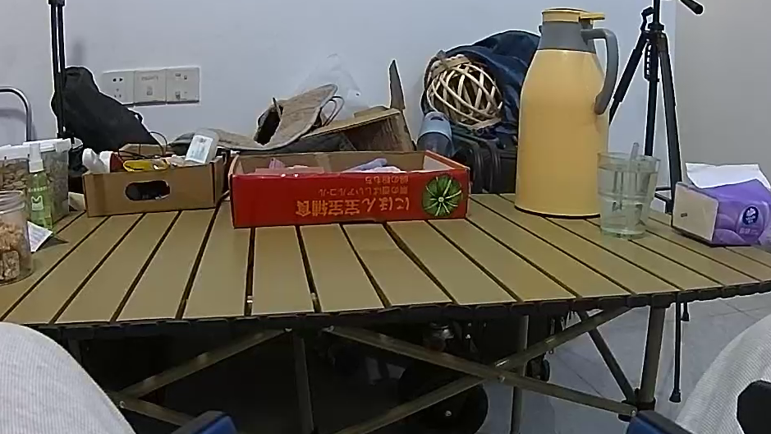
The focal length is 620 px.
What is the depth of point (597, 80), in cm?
84.0
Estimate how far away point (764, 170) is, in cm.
255.2
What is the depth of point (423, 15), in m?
1.494
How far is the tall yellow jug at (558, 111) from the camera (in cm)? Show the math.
True size ≈ 12.8 cm
Opposite edges: (521, 107), (607, 118)
Size in pixels = √((607 - 521)² + (118 - 107)²) = 87 px
Distance = focal length · true size / size in pixels = 620 · 12.8 / 87 = 91.2 cm
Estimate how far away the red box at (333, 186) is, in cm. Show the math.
True size ≈ 32.0 cm
Opposite edges: (231, 191), (469, 181)
Size in pixels = √((469 - 231)² + (191 - 181)²) = 238 px
Distance = focal length · true size / size in pixels = 620 · 32.0 / 238 = 83.4 cm
